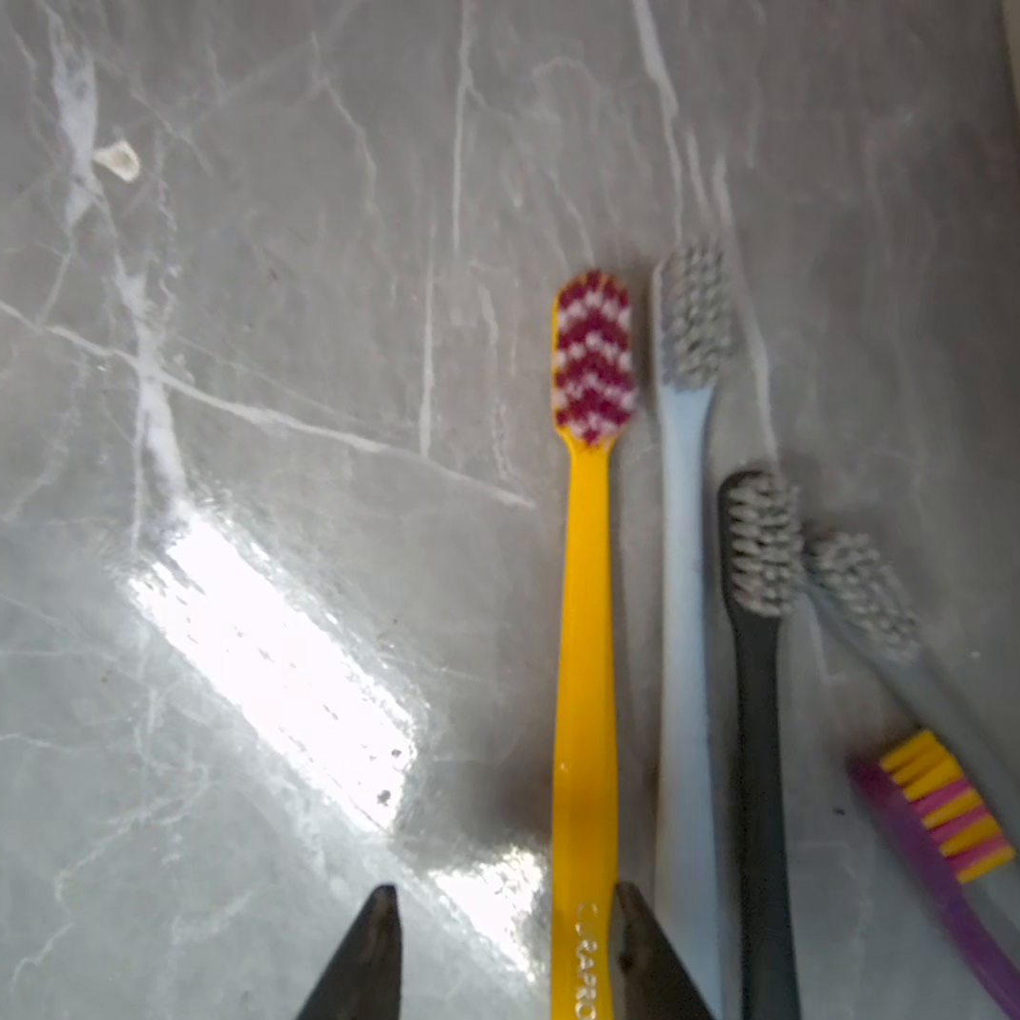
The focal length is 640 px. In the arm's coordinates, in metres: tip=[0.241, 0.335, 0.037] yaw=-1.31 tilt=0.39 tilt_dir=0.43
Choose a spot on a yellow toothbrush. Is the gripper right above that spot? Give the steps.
Yellow toothbrush: pixel (585, 642)
Spot straight below the gripper: (517, 839)
Error right in the picture ≈ 0.011 m
Error up in the picture ≈ 0.035 m
Picture right, in the arm's axes = (cos(yaw), sin(yaw)) = (cos(-1.31), sin(-1.31)) = (0.258, -0.966)
Picture up, in the arm's axes = (-sin(yaw), cos(yaw)) = (0.966, 0.258)
Move = error right × picture right + error up × picture up = 0.011 × (0.258, -0.966) + 0.035 × (0.966, 0.258) = (0.037, -0.002) m
Target = tip + move = (0.241, 0.335) + (0.037, -0.002) = (0.278, 0.333) m
Length of the move = √(0.037² + (-0.002)²) = 0.037 m
Lined up (within 0.02 m)? 0.037 ≥ 0.02, so no
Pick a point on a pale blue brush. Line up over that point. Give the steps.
Pale blue brush: pixel (688, 690)
Spot straight below the gripper: (517, 839)
Error right in the picture ≈ 0.029 m
Error up in the picture ≈ 0.027 m
Picture right, in the arm's axes = (cos(yaw), sin(yaw)) = (cos(-1.31), sin(-1.31)) = (0.258, -0.966)
Picture up, in the arm's axes = (-sin(yaw), cos(yaw)) = (0.966, 0.258)
Move = error right × picture right + error up × picture up = 0.029 × (0.258, -0.966) + 0.027 × (0.966, 0.258) = (0.034, -0.021) m
Target = tip + move = (0.241, 0.335) + (0.034, -0.021) = (0.275, 0.314) m
Length of the move = √(0.034² + (-0.021)²) = 0.040 m
Already lined up (within 0.02 m)? 0.040 ≥ 0.02, so no
